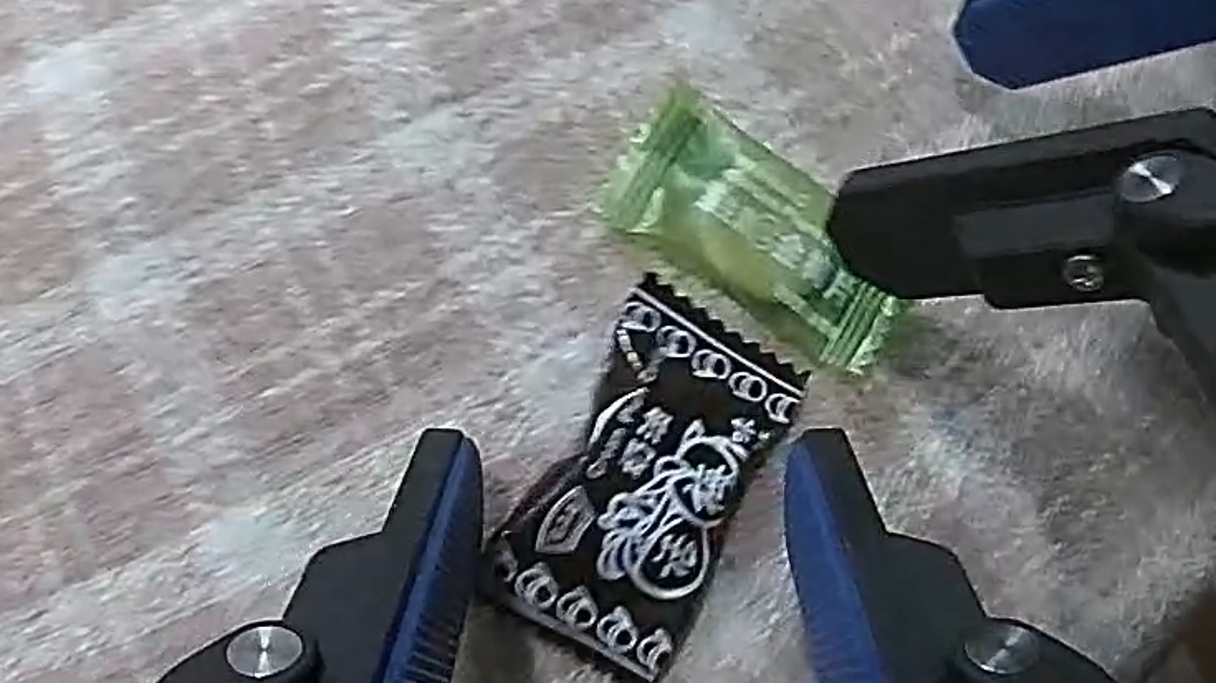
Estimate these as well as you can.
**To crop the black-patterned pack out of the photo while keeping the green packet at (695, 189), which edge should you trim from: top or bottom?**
bottom

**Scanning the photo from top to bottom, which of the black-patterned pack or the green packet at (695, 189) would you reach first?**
the green packet

